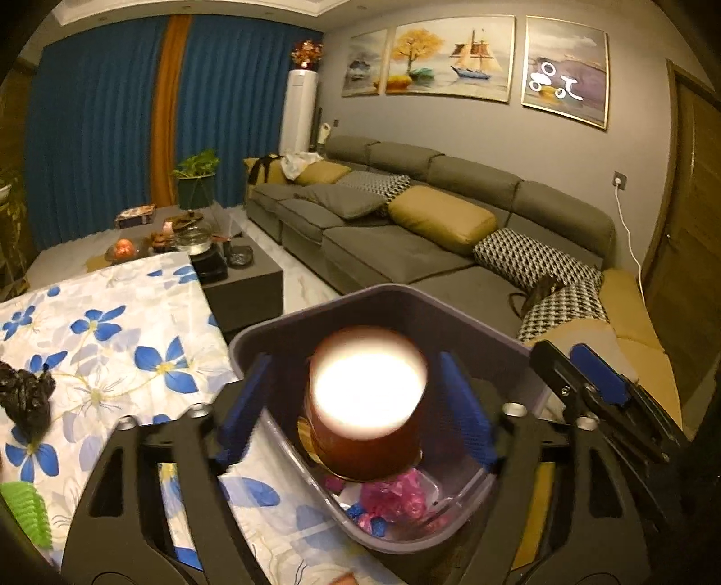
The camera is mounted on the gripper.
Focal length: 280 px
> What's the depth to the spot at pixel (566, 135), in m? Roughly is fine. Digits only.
1.12
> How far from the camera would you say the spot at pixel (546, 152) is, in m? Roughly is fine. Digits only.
1.26
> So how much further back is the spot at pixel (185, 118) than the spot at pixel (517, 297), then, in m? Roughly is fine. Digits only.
1.07
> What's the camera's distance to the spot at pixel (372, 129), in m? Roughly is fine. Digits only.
2.34
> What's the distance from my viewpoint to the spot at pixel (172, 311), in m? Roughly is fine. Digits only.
0.31
